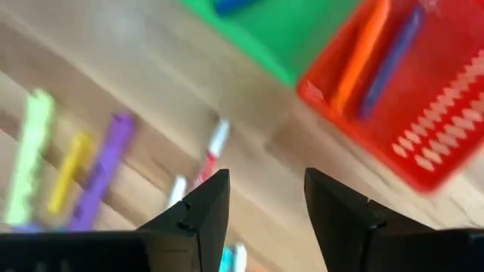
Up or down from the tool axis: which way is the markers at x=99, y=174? down
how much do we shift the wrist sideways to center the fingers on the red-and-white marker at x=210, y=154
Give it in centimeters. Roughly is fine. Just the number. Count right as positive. -4
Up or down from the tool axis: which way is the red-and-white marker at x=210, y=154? down
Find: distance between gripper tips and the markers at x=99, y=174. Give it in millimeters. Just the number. 164
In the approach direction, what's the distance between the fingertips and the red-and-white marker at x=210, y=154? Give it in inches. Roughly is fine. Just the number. 4
